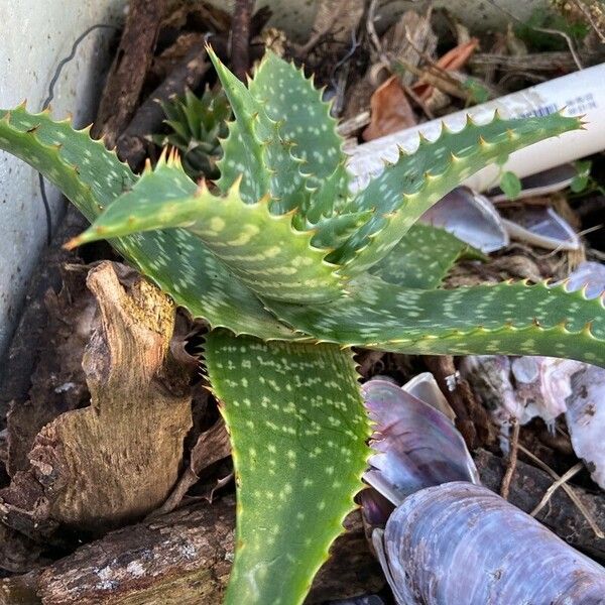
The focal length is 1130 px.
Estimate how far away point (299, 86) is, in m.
0.593
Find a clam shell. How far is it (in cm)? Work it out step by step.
Location: (411, 444)
Edges: (364, 384), (443, 482)
Size in the image = √((443 − 364)² + (482 − 384)²) = 126 px
True size ≈ 6.4 cm
Distance = focal length × true size / size in the image = 1130 × 6.4 / 126 = 57.4 cm
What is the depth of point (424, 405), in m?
0.579
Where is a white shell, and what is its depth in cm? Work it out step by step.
Location: (469, 219)
Edges: (437, 203), (508, 239)
Size in the image = √((508 − 437)² + (239 − 203)²) = 80 px
True size ≈ 4.9 cm
Distance = focal length × true size / size in the image = 1130 × 4.9 / 80 = 69.2 cm
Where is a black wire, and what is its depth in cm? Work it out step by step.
Location: (48, 102)
Edges: (46, 243), (91, 25)
Size in the image = √((91 − 46)² + (243 − 25)²) = 223 px
True size ≈ 12.3 cm
Distance = focal length × true size / size in the image = 1130 × 12.3 / 223 = 62.3 cm
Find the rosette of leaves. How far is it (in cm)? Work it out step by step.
Location: (197, 130)
Edges: (195, 179), (197, 96)
Size in the image = √((197 − 195)² + (179 − 96)²) = 83 px
True size ≈ 4.9 cm
Distance = focal length × true size / size in the image = 1130 × 4.9 / 83 = 66.7 cm
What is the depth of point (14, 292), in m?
0.584
